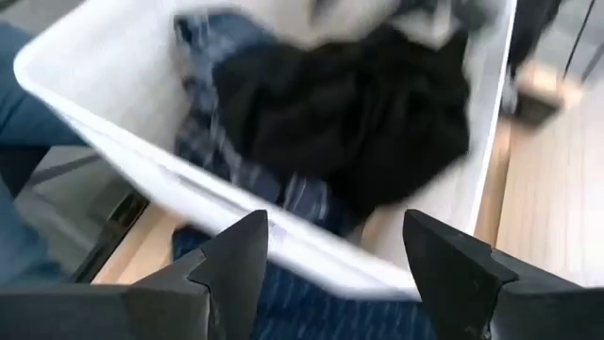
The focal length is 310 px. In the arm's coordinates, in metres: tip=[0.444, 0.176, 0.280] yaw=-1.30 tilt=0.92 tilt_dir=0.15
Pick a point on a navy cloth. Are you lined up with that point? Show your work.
Navy cloth: at (300, 313)
Where the gripper would land if it went straight down: (280, 308)
Error right in the picture ≈ 0.020 m
Error up in the picture ≈ -0.003 m
Picture right, in the arm's axes = (cos(yaw), sin(yaw)) = (cos(-1.30), sin(-1.30)) = (0.267, -0.964)
Picture up, in the arm's axes = (-sin(yaw), cos(yaw)) = (0.964, 0.267)
Move = error right * picture right + error up * picture up = 0.020 * (0.267, -0.964) + (-0.003) * (0.964, 0.267) = (0.002, -0.020) m
Target = tip + move = (0.444, 0.176) + (0.002, -0.020) = (0.446, 0.156) m
Length of the move = sqrt(0.002^2 + (-0.020)^2) = 0.02010 m
Lined up (within 0.02 m)? 0.02010 >= 0.02, so no
